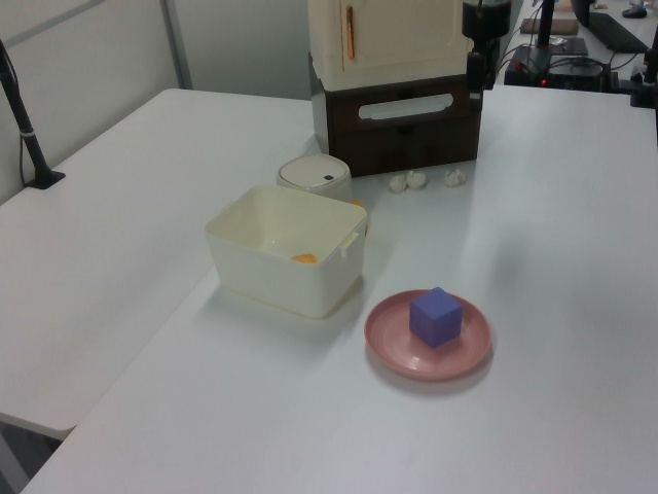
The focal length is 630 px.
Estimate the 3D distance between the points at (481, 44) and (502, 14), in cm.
5.2
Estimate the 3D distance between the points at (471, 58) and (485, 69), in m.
0.046
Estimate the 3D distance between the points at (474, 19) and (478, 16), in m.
0.007
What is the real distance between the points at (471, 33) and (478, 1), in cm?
5.4
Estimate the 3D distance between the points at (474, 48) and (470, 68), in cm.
3.8
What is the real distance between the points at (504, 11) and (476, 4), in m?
0.044
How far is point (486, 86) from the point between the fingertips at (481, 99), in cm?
4.4
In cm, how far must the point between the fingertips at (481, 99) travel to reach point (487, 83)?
4.5
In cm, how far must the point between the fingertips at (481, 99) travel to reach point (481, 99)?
5.4
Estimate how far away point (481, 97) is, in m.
1.033
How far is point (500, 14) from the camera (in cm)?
96.8
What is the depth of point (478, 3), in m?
0.954
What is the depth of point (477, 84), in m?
1.003
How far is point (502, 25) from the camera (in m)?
0.979
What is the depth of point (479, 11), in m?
0.971
